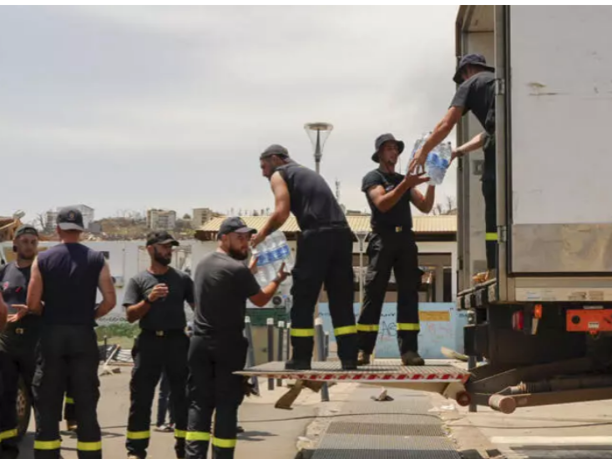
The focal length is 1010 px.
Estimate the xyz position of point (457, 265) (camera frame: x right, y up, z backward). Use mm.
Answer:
(1398, -336, -9330)

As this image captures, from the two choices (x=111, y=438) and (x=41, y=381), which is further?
(x=111, y=438)

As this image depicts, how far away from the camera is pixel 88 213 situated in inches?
440

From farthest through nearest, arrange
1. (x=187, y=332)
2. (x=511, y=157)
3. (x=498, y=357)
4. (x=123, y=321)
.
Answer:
(x=123, y=321) → (x=187, y=332) → (x=498, y=357) → (x=511, y=157)

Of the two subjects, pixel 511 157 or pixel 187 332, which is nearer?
pixel 511 157

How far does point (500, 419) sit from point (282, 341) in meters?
5.45

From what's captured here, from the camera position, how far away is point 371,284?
769 cm

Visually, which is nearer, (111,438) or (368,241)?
(368,241)

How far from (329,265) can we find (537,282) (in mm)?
1549

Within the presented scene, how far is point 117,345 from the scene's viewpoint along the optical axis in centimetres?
2710

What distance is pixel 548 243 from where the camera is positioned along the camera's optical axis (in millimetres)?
6538

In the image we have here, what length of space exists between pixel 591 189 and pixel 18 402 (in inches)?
201

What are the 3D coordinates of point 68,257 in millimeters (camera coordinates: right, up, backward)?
(-1671, -197, -7166)

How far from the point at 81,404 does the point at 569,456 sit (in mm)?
4433

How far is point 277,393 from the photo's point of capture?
16.1 meters

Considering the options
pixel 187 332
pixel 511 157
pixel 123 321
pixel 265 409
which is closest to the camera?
pixel 511 157

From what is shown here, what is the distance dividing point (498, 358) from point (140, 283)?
9.65 ft

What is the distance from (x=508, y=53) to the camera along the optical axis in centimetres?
654

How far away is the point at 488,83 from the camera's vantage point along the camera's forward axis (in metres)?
7.38

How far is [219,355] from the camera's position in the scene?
7111 millimetres

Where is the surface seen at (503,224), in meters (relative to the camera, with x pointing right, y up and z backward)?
(1.29, 0.04, -6.62)

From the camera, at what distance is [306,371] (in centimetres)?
707

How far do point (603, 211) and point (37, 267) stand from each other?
3853 millimetres
